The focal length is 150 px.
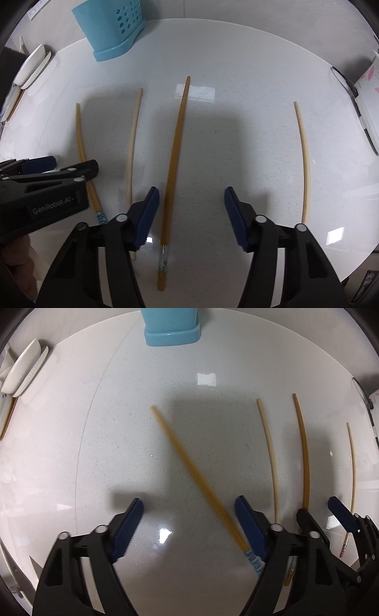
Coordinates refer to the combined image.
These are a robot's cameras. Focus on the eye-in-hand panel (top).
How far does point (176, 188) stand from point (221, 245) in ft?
0.228

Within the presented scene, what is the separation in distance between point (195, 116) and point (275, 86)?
0.425 ft

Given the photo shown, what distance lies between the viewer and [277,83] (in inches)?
6.69

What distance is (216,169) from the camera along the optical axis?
0.444ft

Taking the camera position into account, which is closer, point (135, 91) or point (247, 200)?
point (247, 200)

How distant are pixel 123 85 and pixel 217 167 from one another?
0.525ft

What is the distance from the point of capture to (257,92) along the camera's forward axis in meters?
0.163

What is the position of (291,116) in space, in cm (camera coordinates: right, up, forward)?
(12.8, 4.9, 15.4)

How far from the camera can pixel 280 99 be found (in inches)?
6.34

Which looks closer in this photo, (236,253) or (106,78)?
(236,253)

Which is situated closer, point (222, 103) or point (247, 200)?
point (247, 200)

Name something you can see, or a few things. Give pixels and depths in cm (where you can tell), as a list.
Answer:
- blue utensil holder (114, 31)
- pale chopstick (131, 146): 14.2 cm

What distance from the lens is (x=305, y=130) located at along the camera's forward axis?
149 millimetres

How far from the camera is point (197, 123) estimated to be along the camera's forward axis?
0.488ft

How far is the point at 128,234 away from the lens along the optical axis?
0.215 feet

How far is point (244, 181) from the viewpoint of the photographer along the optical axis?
0.132 metres

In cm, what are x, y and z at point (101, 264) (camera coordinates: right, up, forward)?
(-10.1, -12.2, 10.3)

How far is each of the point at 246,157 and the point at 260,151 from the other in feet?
0.061
